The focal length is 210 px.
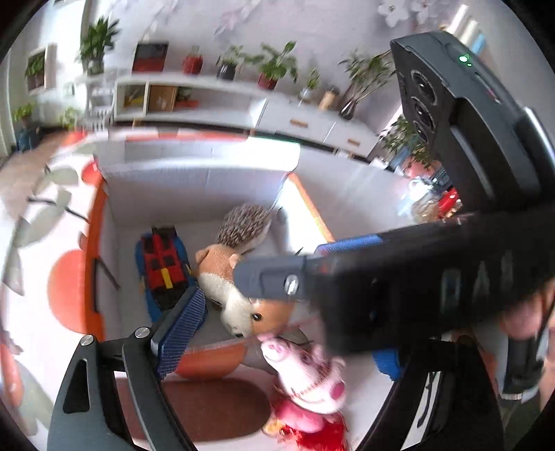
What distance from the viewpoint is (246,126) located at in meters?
1.16

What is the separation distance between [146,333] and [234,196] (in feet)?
0.69

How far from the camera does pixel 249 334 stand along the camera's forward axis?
172 millimetres

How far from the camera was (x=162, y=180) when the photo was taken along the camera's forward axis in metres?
0.21

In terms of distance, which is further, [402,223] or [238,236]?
[402,223]

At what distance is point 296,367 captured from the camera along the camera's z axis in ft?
0.55

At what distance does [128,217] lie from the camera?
222 mm

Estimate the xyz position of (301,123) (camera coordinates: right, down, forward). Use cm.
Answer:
(17.4, -64.9, 120.6)

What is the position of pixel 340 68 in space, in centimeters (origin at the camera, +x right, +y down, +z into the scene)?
(47.4, -113.2, 114.6)

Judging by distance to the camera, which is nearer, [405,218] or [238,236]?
[238,236]

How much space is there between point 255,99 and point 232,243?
1217 millimetres

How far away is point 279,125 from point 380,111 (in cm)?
100.6

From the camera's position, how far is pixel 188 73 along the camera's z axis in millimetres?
880

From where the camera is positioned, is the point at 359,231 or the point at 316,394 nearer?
the point at 316,394

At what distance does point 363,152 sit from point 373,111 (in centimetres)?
41.7

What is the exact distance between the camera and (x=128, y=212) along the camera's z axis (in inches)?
8.54

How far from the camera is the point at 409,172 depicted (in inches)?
73.34
